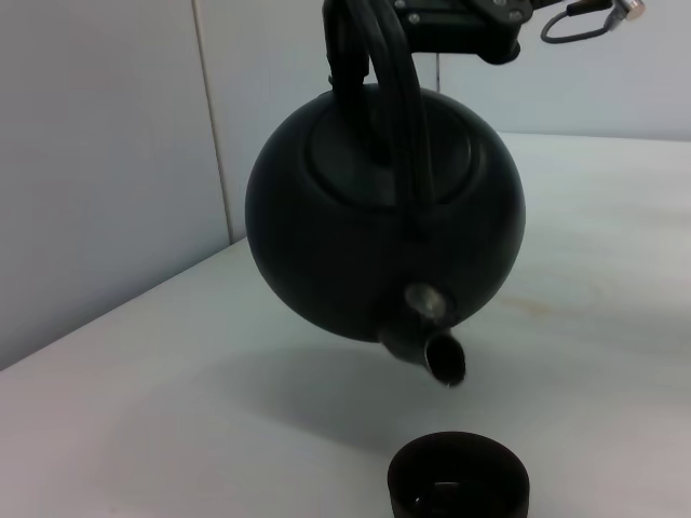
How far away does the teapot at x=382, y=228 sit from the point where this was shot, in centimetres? 24.3 cm.
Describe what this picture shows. A round black teapot is held in the air with its spout pointing down above a small black cup on a white surface.
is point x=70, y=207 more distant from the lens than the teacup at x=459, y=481 Yep.
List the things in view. A black teapot, a black cup, a white tabletop, pale wall panels, and part of a black mechanical device with a short cable.
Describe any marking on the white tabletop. A faint brownish stain
